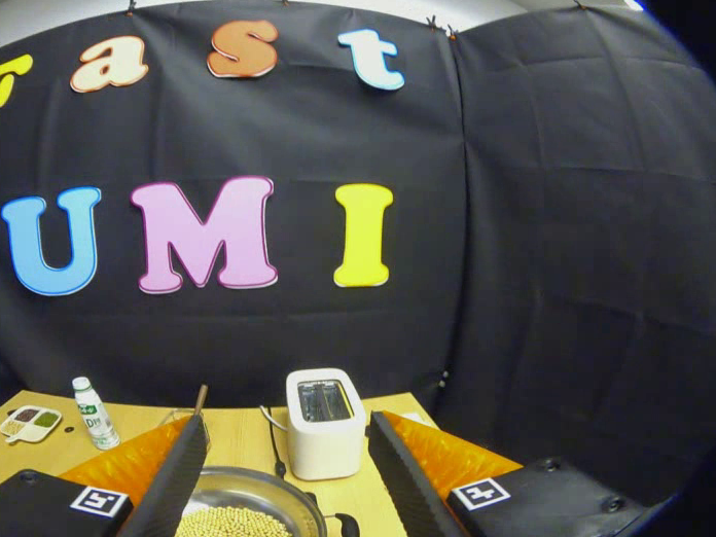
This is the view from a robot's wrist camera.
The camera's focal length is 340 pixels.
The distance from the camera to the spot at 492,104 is 942 mm.
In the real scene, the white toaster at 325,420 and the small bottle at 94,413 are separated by 463 mm, point to point.
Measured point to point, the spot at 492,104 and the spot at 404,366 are 1038 mm apart.
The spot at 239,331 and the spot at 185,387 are 260 mm apart.
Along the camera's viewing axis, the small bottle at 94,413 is 438 mm out.
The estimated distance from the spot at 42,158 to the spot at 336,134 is 877 mm.
